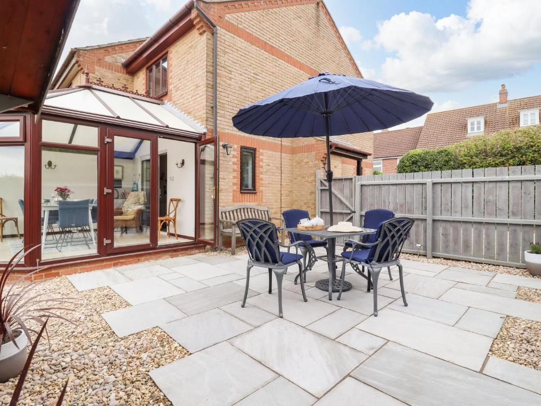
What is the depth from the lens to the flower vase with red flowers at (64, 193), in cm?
521.9
